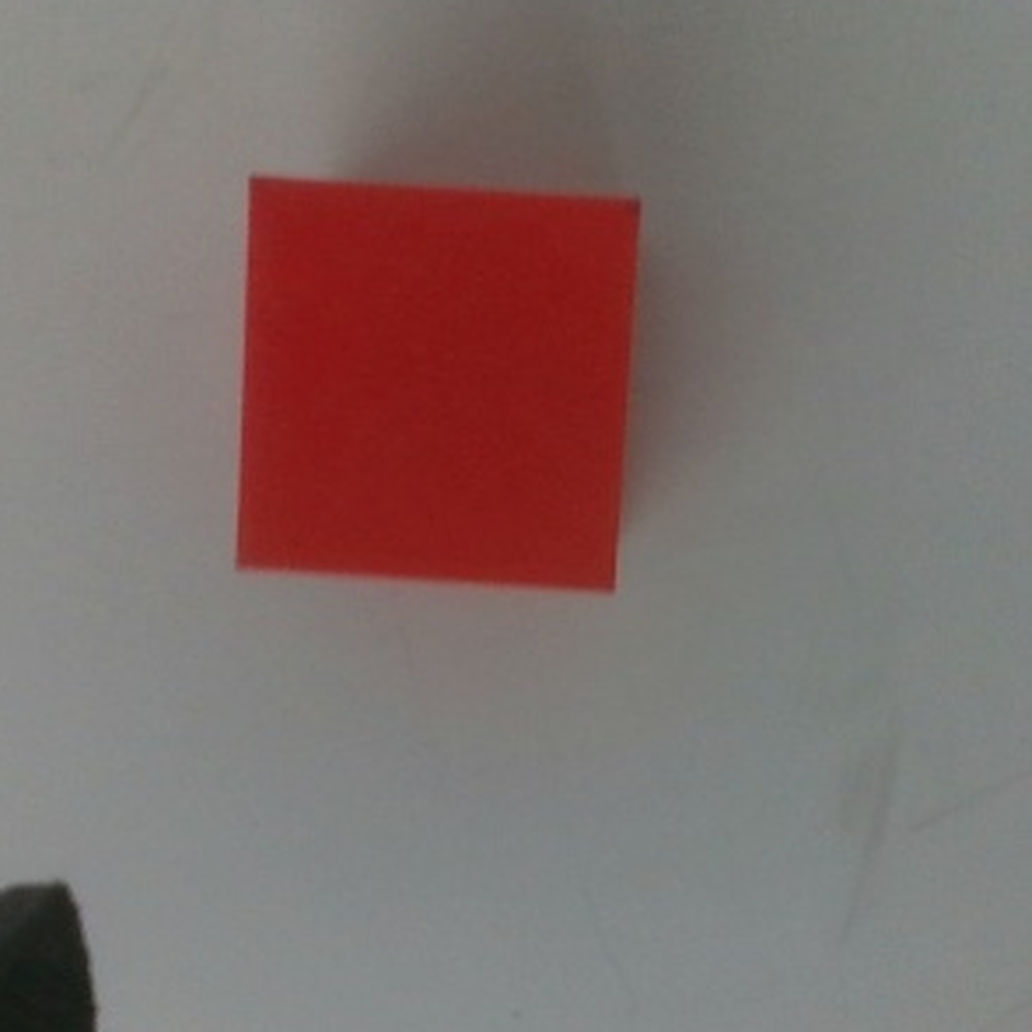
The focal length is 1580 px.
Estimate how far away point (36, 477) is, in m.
0.248
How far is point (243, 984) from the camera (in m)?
0.257
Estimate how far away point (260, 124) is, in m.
0.244
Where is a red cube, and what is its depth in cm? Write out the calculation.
Position in the image: (435, 299)
Edge pixels: (424, 577), (445, 189)
Span in pixels = √((445 − 424)² + (577 − 189)²) = 389 px
Physical span ≈ 4.7 cm
Distance = focal length × physical span ÷ span in pixels = 1580 × 4.7 ÷ 389 = 19.1 cm
